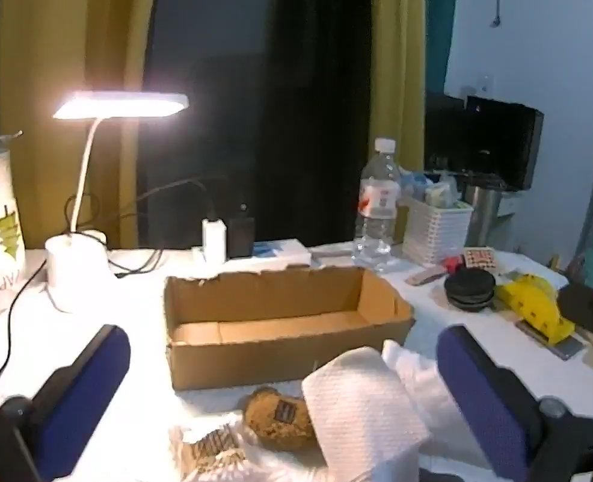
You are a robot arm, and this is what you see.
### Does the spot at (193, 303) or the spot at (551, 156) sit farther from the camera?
spot at (551, 156)

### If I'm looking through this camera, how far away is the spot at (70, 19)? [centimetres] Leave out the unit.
49.8

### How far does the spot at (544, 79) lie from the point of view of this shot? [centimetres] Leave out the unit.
165.5

